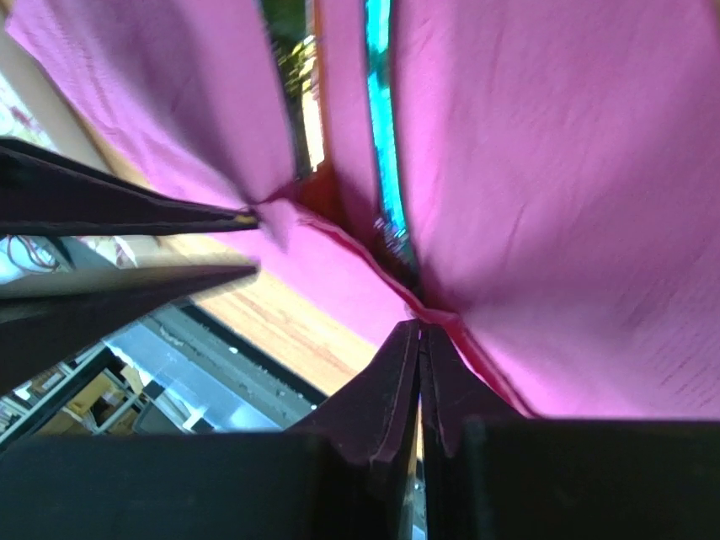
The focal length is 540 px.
Compute the depth of point column 427, row 92 in camera coordinates.
=> 0.10 m
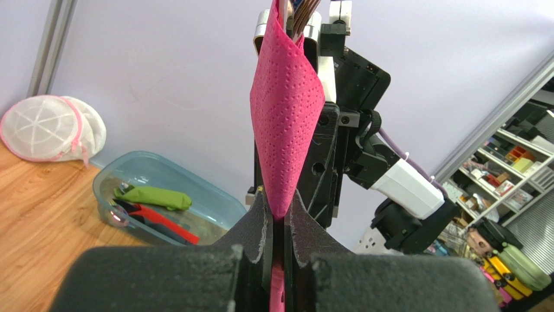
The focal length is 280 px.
Compute the depth of point column 506, row 78 in camera coordinates.
=> 0.71 m
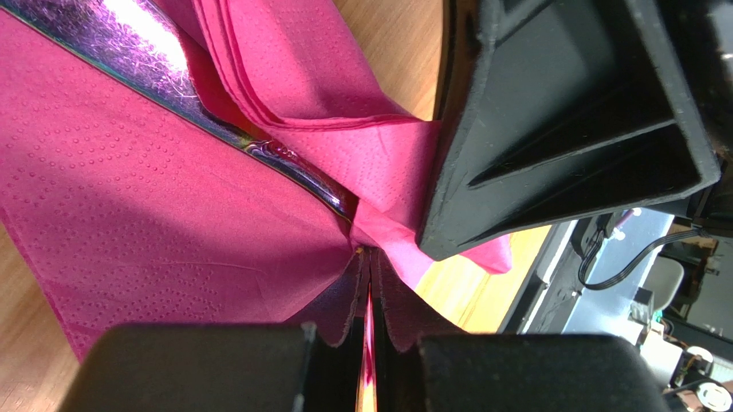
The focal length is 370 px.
Compute the depth of point column 20, row 160 in camera coordinates.
=> 0.07 m
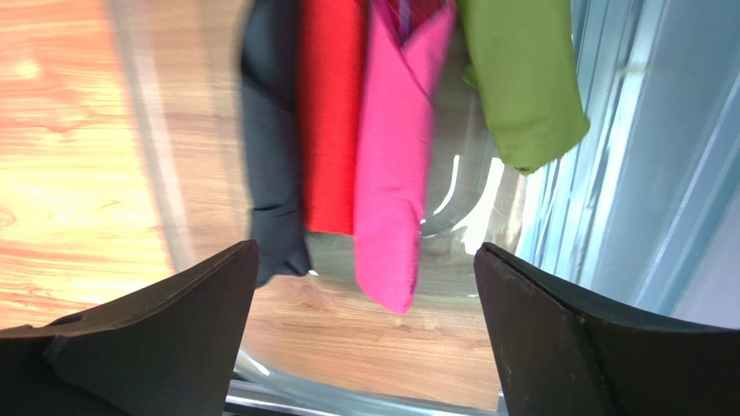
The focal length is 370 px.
Compute the depth of point column 26, row 292 in camera coordinates.
=> 0.40 m
